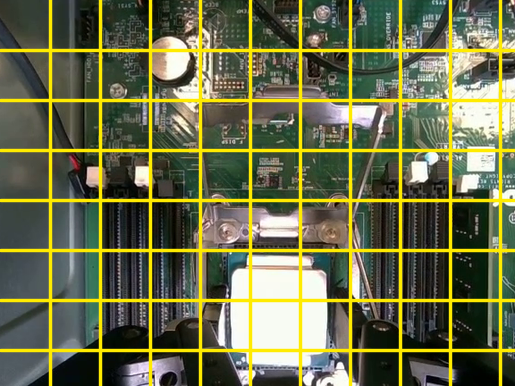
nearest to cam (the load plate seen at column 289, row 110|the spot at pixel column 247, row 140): The load plate seen at column 289, row 110
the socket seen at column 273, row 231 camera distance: 0.157 meters
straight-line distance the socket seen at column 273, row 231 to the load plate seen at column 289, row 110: 0.063 meters
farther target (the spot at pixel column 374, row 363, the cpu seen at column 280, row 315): The cpu seen at column 280, row 315
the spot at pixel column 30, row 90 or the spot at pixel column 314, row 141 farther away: The spot at pixel column 314, row 141
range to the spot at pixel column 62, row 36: 0.146 meters
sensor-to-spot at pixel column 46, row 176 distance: 0.136 meters
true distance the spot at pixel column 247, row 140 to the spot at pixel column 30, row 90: 0.088 meters
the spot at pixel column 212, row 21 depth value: 0.162 meters
